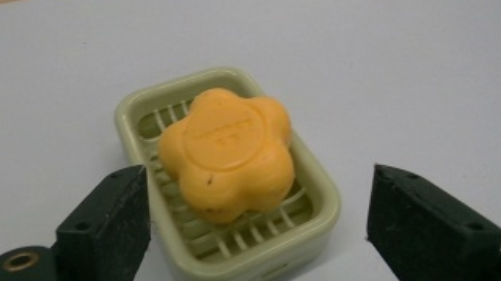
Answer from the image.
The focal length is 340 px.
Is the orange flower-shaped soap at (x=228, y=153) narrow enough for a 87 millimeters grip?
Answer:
yes
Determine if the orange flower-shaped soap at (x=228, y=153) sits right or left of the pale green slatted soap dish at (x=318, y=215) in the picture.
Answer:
left
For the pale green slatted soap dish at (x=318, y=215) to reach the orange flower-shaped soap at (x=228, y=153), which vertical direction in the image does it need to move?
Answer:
up
